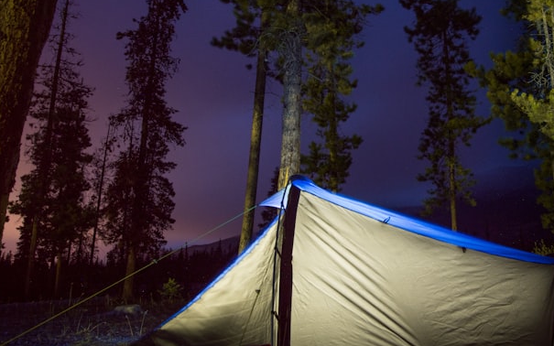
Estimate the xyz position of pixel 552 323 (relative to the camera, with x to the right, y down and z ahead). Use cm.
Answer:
(322, 177, 480)

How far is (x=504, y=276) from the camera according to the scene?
4893mm

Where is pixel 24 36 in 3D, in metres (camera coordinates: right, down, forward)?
(-2.10, -1.18, 3.98)

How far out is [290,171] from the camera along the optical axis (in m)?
9.47

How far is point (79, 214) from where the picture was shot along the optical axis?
64.7 ft

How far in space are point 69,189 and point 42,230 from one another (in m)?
2.19

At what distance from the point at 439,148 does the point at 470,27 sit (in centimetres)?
680

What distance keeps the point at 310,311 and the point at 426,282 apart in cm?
136

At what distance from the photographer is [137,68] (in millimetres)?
18009

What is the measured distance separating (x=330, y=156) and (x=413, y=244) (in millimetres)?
15350

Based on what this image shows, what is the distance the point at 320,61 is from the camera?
10.7 metres

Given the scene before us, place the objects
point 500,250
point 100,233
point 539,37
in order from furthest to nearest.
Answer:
1. point 100,233
2. point 539,37
3. point 500,250

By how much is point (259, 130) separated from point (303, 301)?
8486 millimetres

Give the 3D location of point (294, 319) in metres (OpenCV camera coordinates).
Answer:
(0.22, 1.58, 4.94)

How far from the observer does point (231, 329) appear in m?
5.36

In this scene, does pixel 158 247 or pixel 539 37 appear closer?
pixel 539 37

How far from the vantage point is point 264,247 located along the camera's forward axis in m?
5.32

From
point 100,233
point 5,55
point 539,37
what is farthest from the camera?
point 100,233

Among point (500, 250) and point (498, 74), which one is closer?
point (500, 250)

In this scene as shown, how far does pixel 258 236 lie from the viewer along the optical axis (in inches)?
214

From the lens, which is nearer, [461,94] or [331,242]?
[331,242]

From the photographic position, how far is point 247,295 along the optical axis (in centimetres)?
543

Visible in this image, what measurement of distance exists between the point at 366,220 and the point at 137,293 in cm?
2128
